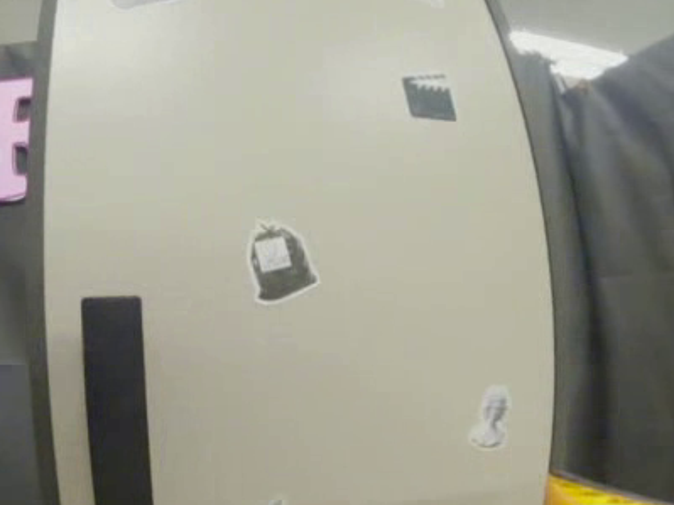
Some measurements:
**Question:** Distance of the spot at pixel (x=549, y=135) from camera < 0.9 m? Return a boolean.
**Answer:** false

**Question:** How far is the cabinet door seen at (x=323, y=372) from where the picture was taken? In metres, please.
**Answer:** 0.340 m

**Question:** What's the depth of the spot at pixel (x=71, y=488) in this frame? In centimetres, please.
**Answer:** 27.2 cm

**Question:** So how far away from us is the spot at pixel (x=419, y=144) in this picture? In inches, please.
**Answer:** 15.7 in

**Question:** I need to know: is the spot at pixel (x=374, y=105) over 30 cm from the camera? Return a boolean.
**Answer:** true

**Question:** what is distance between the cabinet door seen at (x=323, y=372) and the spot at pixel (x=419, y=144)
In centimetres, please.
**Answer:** 20.0 cm

